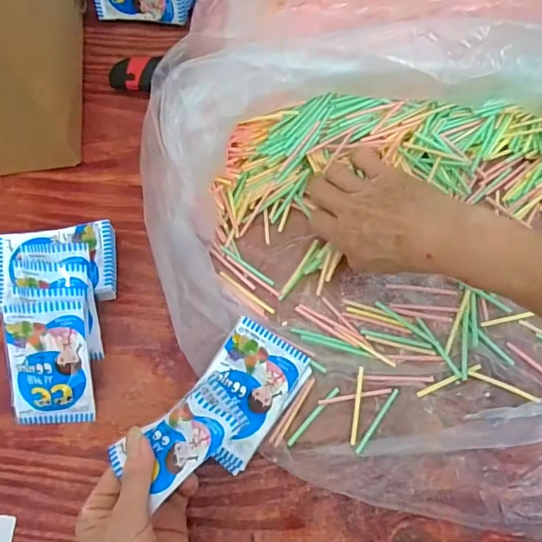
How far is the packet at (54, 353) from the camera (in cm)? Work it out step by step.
Edge pixels: (41, 301), (55, 423)
Real size ≈ 10.3 cm
Apparent size = √((55 - 41)² + (423 - 301)²) = 123 px
Focal length ≈ 480 px
Distance from the camera = focal length × real size / apparent size = 480 × 10.3 / 123 = 40.2 cm
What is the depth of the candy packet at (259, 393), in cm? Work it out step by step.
Edge pixels: (290, 344), (213, 458)
Real size ≈ 11.5 cm
Apparent size = √((290 - 213)² + (458 - 344)²) = 138 px
Distance from the camera = focal length × real size / apparent size = 480 × 11.5 / 138 = 40.0 cm
